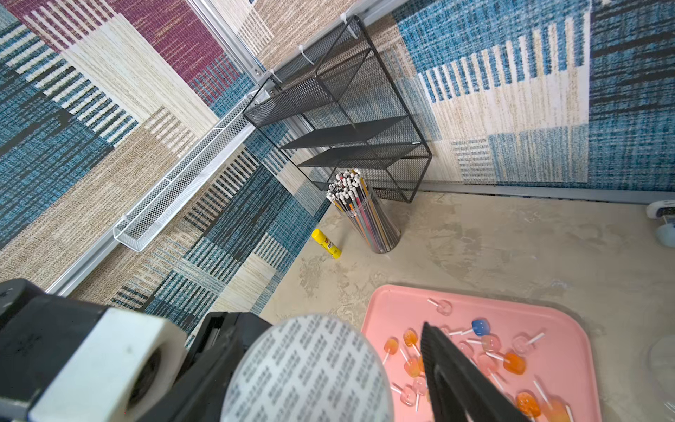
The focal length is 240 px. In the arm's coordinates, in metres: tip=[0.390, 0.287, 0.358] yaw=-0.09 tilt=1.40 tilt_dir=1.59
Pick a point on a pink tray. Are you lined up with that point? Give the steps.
Pink tray: at (561, 359)
Where the gripper would land if it went straight down: (335, 344)
Gap right in the picture ≈ 0.109 m
Gap up in the picture ≈ 0.079 m, after correcting for the viewing angle (in raw pixels, the point is below the landing spot)
Picture right, in the arm's axes = (cos(yaw), sin(yaw)) = (cos(-0.09), sin(-0.09)) = (0.996, -0.090)
Picture up, in the arm's axes = (-sin(yaw), cos(yaw)) = (0.090, 0.996)
Move = gap right × picture right + gap up × picture up = 0.109 × (0.996, -0.090) + 0.079 × (0.090, 0.996) = (0.116, 0.069) m
Goal = tip + move = (0.390, 0.287) + (0.116, 0.069) = (0.506, 0.356) m
Length of the move = √(0.116² + 0.069²) = 0.135 m
Lined up (within 0.02 m)? 0.135 ≥ 0.02, so no
